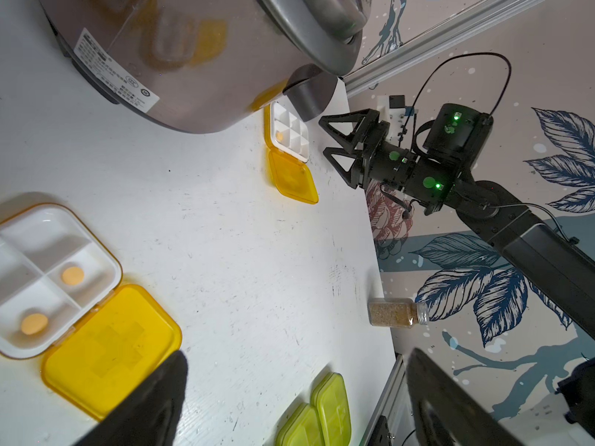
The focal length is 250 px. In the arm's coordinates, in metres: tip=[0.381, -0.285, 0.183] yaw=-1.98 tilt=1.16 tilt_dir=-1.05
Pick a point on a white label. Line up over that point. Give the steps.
White label: at (114, 69)
Going straight down, the gripper lands at: (117, 338)
Error right in the picture ≈ -0.058 m
Error up in the picture ≈ 0.156 m
Picture right, in the arm's axes = (cos(yaw), sin(yaw)) = (cos(-1.98), sin(-1.98)) = (-0.398, -0.917)
Picture up, in the arm's axes = (-sin(yaw), cos(yaw)) = (0.917, -0.398)
Move = error right × picture right + error up × picture up = -0.058 × (-0.398, -0.917) + 0.156 × (0.917, -0.398) = (0.166, -0.009) m
Target = tip + move = (0.381, -0.285) + (0.166, -0.009) = (0.547, -0.294) m
Distance to move = √(0.166² + (-0.009)²) = 0.166 m
Lined up to begin with (within 0.02 m)? 0.166 ≥ 0.02, so no
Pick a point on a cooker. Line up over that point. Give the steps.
Cooker: at (190, 89)
Going straight down, the gripper lands at: (117, 338)
Error right in the picture ≈ -0.021 m (measured parallel to the ground, though from here the point appears right of the landing spot)
Error up in the picture ≈ 0.152 m
Picture right, in the arm's axes = (cos(yaw), sin(yaw)) = (cos(-1.98), sin(-1.98)) = (-0.398, -0.917)
Picture up, in the arm's axes = (-sin(yaw), cos(yaw)) = (0.917, -0.398)
Move = error right × picture right + error up × picture up = -0.021 × (-0.398, -0.917) + 0.152 × (0.917, -0.398) = (0.148, -0.041) m
Target = tip + move = (0.381, -0.285) + (0.148, -0.041) = (0.529, -0.326) m
Distance to move = √(0.148² + (-0.041)²) = 0.154 m
Lined up to begin with (within 0.02 m)? 0.154 ≥ 0.02, so no
